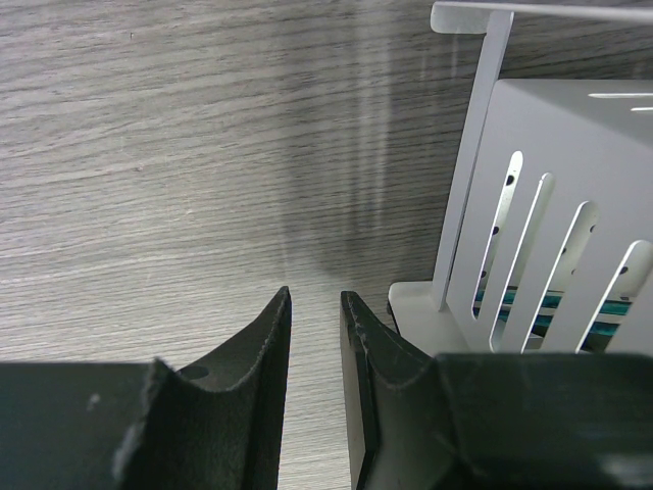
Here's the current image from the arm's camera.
Question: Along the viewing direction, how far away is pixel (81, 149)?
Answer: 0.126 metres.

Question: Find the distance between pixel (87, 310) and the camera.
Answer: 0.159 metres.

Question: Give the depth of pixel (210, 337) relative to the camera.
Answer: 0.173 metres.

Question: Estimate the camera's range to pixel (442, 414).
Answer: 0.038 metres.

Question: how far away is pixel (210, 337) from pixel (442, 414)
Answer: 0.150 metres.

Question: Report the point-to-point distance between pixel (87, 310) and pixel (81, 149).
Answer: 0.068 metres.

